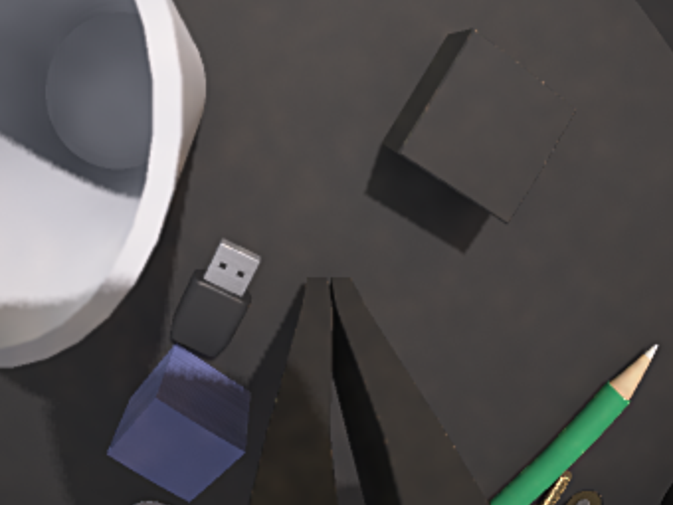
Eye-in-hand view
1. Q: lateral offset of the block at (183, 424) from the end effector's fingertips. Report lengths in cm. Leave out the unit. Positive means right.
-4
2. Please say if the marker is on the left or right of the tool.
right
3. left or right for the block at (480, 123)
right
